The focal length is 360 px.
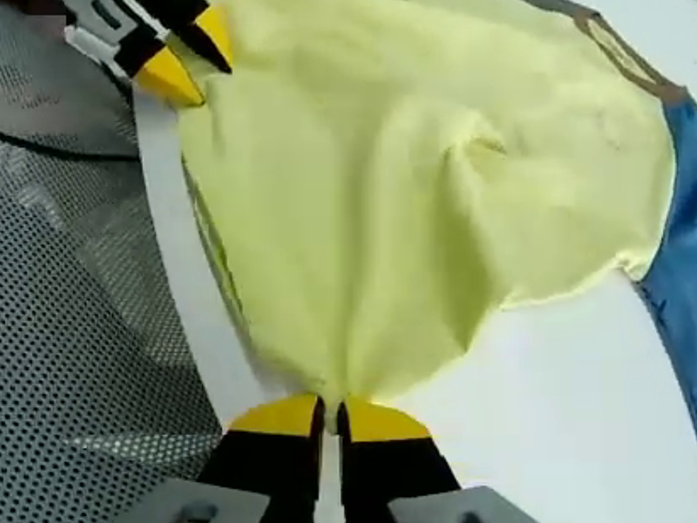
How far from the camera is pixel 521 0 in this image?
246mm

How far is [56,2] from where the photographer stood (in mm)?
111

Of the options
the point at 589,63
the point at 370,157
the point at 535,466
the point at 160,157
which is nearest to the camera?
the point at 535,466

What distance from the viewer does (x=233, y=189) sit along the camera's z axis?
0.170 meters

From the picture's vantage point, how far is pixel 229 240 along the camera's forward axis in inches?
6.25

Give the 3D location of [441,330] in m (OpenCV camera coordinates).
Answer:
(0.035, 0.026, 0.130)

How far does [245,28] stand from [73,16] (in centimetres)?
12.1

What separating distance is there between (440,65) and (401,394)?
0.639ft

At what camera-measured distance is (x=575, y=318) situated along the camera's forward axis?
0.467 feet

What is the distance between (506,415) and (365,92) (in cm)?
17.6

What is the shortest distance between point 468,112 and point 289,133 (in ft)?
0.319

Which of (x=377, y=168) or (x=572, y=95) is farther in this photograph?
(x=572, y=95)

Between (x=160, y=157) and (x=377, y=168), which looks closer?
(x=377, y=168)

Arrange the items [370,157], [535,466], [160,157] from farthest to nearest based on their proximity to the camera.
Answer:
1. [160,157]
2. [370,157]
3. [535,466]

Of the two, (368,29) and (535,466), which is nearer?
(535,466)

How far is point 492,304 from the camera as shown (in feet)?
0.419

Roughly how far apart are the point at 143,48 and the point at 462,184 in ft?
0.640

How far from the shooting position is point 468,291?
13.1 cm

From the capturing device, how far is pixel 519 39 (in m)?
0.219

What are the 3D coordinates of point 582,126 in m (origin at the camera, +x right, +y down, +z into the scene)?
(0.153, -0.083, 0.184)

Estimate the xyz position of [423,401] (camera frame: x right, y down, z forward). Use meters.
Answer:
(0.030, 0.056, 0.134)

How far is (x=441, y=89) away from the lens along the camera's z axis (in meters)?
0.190

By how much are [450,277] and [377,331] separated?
3.5 cm
